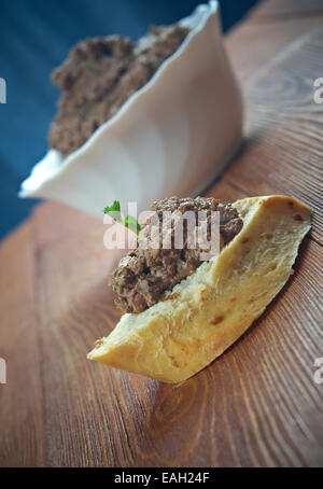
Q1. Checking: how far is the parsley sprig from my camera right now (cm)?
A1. 27.4 cm

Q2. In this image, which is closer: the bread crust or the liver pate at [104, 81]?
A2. the bread crust

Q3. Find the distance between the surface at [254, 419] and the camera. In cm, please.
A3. 25.3 cm

